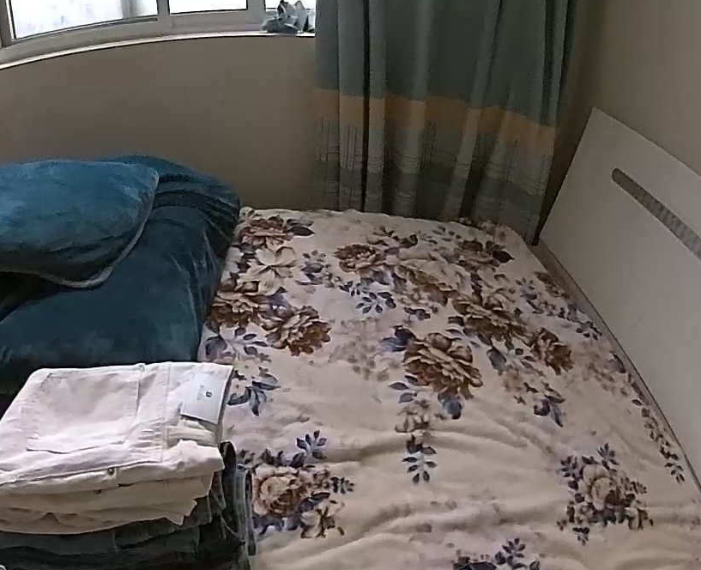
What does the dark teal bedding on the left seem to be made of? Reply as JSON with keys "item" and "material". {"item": "dark teal bedding", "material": "plush fabric"}
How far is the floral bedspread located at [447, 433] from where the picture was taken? 32.6 in
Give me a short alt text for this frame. Bed with folded clothes and blanket
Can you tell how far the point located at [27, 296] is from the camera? 28.9 in
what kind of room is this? a bedroom
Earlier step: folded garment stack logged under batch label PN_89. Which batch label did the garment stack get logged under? PN_89
